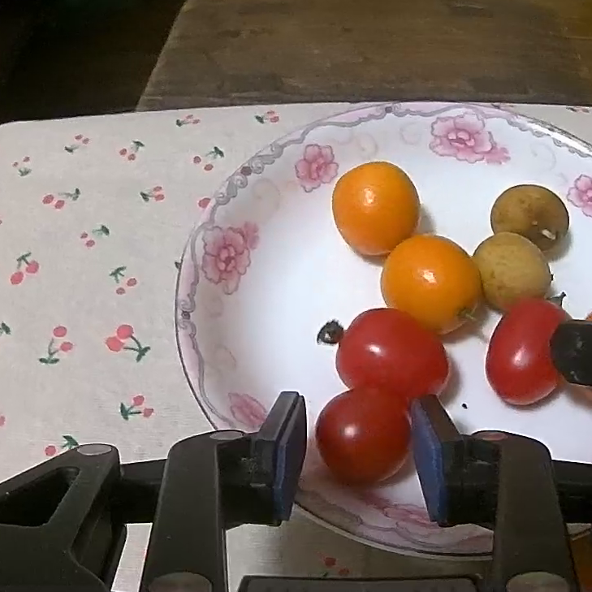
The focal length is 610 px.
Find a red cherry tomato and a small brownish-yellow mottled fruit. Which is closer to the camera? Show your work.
Red cherry tomato: pixel (362, 426), depth ≈ 15.7 cm
Small brownish-yellow mottled fruit: pixel (511, 265), depth ≈ 20.3 cm
Comparison: 15.7 < 20.3
Closer to the camera: red cherry tomato
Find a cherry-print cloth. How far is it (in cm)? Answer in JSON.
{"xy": [10, 331], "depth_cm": 21.6}
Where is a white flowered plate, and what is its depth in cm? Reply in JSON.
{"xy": [267, 269], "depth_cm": 22.4}
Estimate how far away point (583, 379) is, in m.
0.161
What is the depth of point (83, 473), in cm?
8.6
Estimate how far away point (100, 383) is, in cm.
20.6
